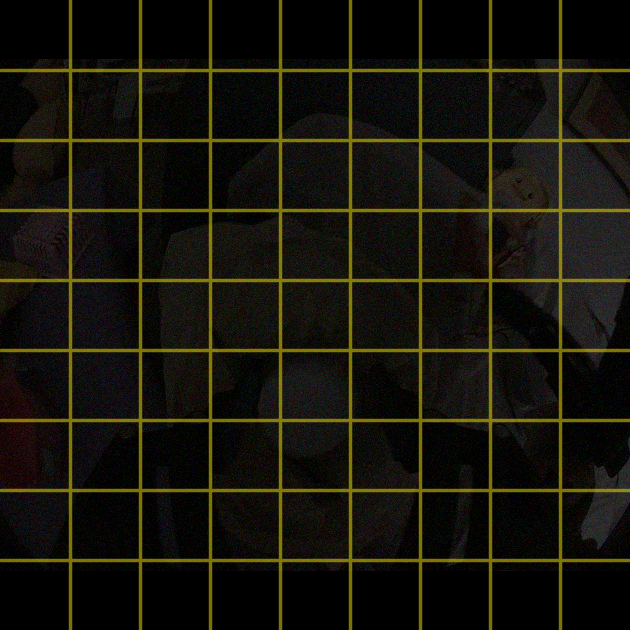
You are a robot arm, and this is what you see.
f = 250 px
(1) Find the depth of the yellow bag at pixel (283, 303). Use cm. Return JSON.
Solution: {"answer_cm": 19.6}
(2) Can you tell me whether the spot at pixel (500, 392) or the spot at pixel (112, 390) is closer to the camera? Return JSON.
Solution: {"answer": "spot at pixel (112, 390)"}
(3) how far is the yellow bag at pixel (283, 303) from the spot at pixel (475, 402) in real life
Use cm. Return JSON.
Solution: {"answer_cm": 36.9}
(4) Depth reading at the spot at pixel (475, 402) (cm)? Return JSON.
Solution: {"answer_cm": 33.8}
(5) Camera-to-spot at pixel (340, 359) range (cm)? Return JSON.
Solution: {"answer_cm": 20.8}
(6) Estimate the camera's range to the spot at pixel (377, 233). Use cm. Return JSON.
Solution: {"answer_cm": 22.9}
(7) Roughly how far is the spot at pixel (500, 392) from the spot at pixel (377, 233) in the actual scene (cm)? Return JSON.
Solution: {"answer_cm": 43.0}
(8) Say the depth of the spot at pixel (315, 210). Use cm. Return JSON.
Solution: {"answer_cm": 28.0}
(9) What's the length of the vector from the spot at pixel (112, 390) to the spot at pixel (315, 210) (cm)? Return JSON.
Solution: {"answer_cm": 27.3}
